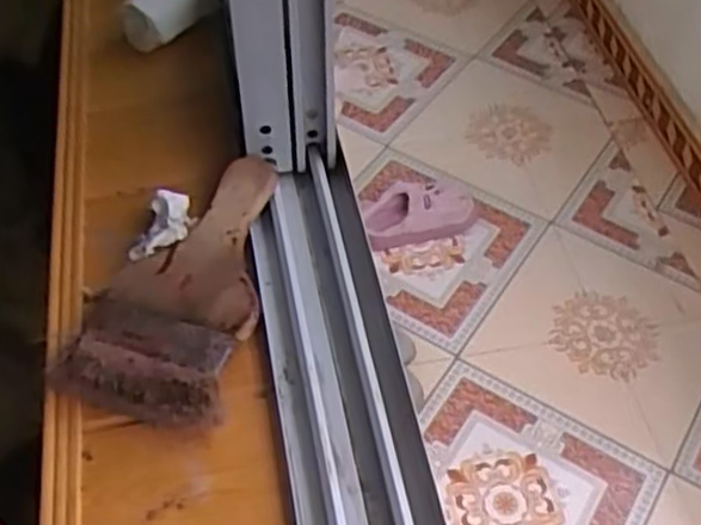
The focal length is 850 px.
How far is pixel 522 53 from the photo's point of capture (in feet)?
7.119

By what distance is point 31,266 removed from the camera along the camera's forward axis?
5.588 ft

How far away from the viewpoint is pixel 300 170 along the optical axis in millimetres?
603

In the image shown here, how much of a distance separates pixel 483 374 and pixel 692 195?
650 mm

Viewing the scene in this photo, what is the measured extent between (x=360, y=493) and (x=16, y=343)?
1376 millimetres

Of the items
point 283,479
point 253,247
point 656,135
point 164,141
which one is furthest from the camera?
point 656,135

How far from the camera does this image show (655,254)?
1.728 metres

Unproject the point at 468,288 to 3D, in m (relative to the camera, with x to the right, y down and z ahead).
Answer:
(0.235, 0.051, 1.671)

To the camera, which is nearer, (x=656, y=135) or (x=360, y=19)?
(x=656, y=135)

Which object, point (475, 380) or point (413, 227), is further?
point (413, 227)

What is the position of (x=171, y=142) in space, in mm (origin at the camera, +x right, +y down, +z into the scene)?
(-133, -89, 637)

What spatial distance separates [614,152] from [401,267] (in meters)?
0.608

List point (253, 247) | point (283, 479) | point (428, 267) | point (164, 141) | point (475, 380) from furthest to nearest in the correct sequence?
1. point (428, 267)
2. point (475, 380)
3. point (164, 141)
4. point (253, 247)
5. point (283, 479)

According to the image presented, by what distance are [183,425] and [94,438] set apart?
54mm

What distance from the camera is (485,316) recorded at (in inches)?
63.96

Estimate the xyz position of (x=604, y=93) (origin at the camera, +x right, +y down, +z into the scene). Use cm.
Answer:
(61.8, -41.1, 203.1)

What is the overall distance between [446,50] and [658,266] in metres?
0.839

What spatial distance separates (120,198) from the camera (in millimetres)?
596

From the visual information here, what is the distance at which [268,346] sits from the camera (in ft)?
1.644

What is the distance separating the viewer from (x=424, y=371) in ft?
5.010

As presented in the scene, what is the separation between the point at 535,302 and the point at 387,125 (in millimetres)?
595

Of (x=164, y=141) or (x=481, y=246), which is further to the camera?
(x=481, y=246)

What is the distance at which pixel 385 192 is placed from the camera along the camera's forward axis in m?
1.810
